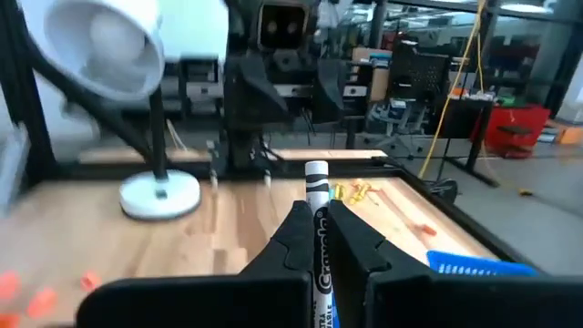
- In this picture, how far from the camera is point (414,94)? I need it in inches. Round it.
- 87 in or so.
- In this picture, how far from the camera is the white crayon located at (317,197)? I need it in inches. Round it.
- 4 in or so.
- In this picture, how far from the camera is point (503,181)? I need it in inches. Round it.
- 113 in or so.
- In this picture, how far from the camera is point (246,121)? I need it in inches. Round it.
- 9 in or so.
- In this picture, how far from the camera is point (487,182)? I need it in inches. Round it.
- 111 in or so.
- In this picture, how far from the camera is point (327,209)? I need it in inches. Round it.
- 4 in or so.
